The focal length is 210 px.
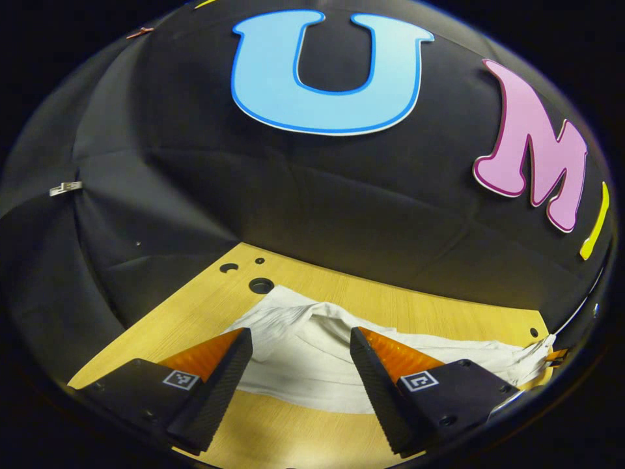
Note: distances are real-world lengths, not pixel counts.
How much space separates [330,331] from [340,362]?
6.7 cm

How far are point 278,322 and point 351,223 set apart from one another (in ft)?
0.76

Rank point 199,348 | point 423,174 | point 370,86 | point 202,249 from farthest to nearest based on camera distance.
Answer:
point 202,249 → point 423,174 → point 370,86 → point 199,348

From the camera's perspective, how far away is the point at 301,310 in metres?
0.30

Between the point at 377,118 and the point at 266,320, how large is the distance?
0.38 metres

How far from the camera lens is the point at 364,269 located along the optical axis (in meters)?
0.47

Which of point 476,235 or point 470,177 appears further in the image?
point 476,235

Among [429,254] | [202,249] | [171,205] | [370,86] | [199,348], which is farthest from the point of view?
[202,249]

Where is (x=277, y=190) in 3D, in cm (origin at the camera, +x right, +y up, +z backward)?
(-6.6, 9.3, -37.5)

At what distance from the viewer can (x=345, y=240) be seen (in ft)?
1.36

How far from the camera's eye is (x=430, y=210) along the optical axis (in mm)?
303

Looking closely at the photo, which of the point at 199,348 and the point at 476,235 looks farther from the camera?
the point at 476,235

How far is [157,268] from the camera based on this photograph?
49.8 cm

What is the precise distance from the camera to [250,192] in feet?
1.31

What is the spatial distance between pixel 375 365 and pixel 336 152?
0.30 meters

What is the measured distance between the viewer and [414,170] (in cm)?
26.9

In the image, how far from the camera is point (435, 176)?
0.860ft

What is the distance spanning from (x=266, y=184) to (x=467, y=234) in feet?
1.28

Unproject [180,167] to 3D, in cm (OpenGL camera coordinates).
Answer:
(-30.2, 17.9, -38.6)

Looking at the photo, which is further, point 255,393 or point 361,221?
point 361,221

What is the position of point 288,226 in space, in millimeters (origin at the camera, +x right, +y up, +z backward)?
(-51, 20, -441)

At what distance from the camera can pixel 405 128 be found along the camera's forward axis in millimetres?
230

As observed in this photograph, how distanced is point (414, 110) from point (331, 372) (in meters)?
0.45
